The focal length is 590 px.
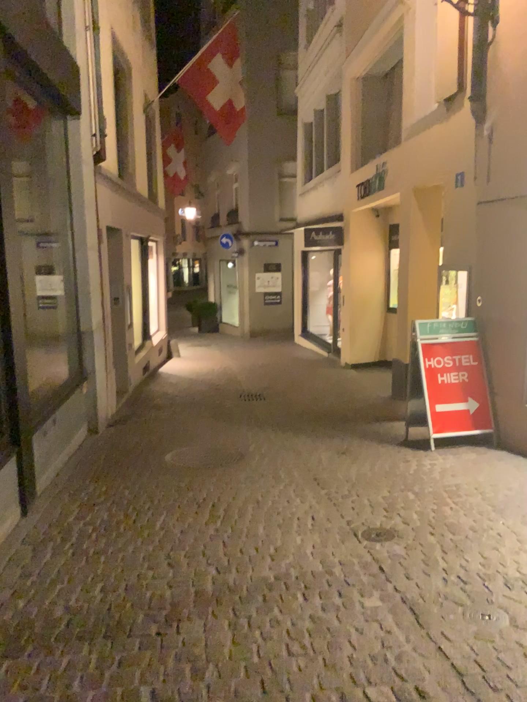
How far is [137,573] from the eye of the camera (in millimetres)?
3094

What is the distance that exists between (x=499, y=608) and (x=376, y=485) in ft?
5.68

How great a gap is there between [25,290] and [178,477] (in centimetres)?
186

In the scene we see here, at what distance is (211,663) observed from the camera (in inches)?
92.6

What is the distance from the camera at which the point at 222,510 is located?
4000mm

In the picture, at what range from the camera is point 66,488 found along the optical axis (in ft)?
14.3

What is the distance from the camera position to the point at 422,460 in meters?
4.95

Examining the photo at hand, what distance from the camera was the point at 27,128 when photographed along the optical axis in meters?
3.99

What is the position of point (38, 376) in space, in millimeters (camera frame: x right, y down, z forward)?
(-1782, 258, 4672)

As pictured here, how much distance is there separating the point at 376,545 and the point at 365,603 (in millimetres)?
645

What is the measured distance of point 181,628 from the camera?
8.50 ft

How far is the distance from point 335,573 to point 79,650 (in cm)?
133

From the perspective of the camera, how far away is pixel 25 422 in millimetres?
3775

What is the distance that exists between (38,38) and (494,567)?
4.56m

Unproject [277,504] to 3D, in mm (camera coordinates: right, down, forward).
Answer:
(104, 1129, 4105)

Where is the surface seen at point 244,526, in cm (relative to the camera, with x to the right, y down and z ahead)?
(-11, 116, 372)

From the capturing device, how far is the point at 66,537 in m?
3.55
